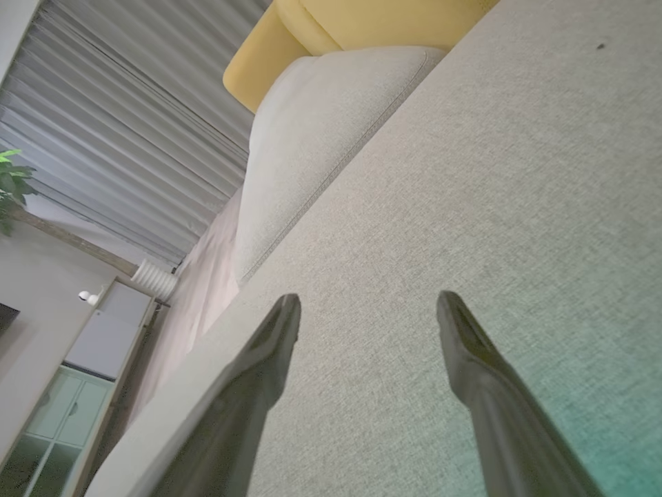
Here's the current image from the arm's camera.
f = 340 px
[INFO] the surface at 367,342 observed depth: 0.18 m
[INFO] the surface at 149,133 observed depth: 3.50 m
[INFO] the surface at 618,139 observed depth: 0.14 m
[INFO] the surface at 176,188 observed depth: 3.77 m
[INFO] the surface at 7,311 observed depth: 2.40 m
